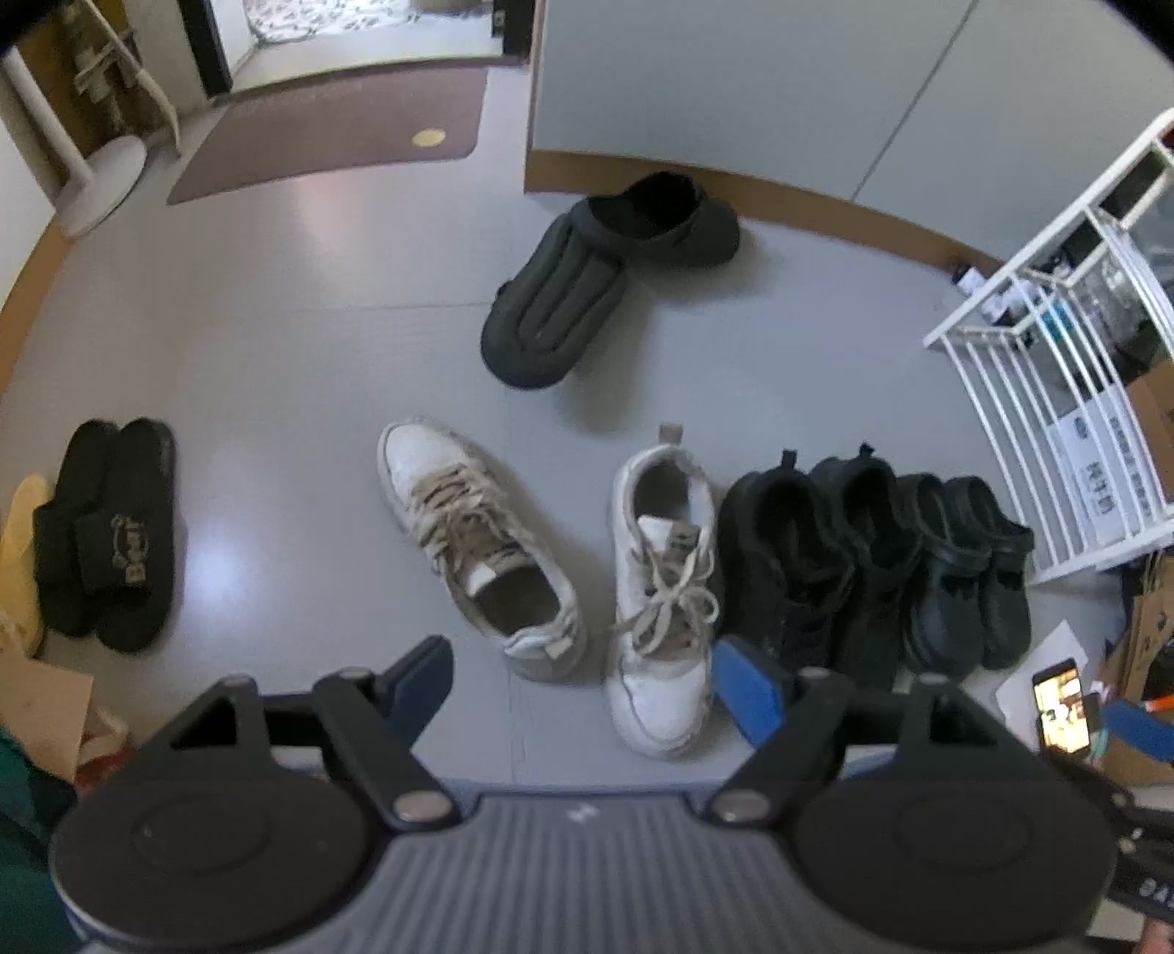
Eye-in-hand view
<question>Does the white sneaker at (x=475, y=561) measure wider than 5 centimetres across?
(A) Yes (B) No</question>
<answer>(A) Yes</answer>
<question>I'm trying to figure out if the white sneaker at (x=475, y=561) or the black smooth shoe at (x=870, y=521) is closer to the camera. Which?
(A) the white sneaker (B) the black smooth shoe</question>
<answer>(A) the white sneaker</answer>
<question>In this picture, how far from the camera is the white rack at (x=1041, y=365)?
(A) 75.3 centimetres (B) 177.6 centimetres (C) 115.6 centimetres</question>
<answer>(A) 75.3 centimetres</answer>
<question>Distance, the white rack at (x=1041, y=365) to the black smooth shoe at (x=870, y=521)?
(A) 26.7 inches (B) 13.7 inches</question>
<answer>(A) 26.7 inches</answer>
